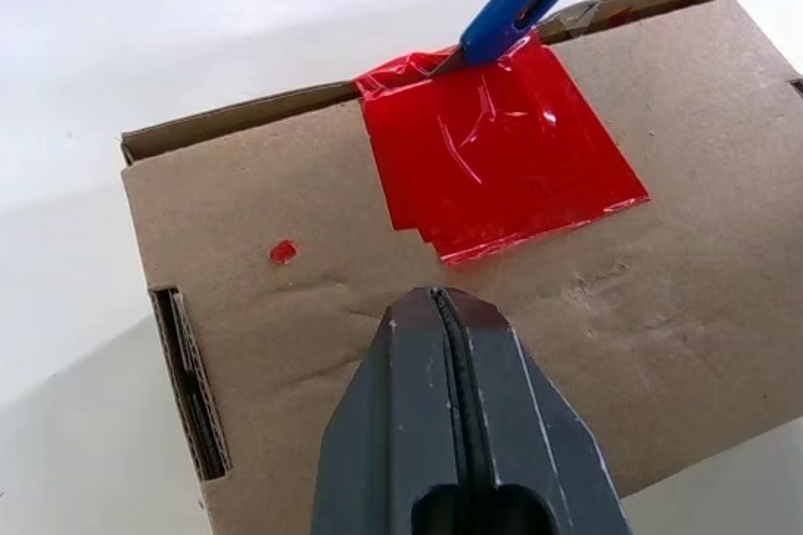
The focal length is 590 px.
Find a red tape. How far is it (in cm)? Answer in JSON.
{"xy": [494, 154], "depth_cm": 11.8}
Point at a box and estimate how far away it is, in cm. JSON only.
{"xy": [697, 319], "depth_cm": 10.7}
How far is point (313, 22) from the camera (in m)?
0.22
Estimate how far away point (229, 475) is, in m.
0.09
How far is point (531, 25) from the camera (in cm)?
12.3
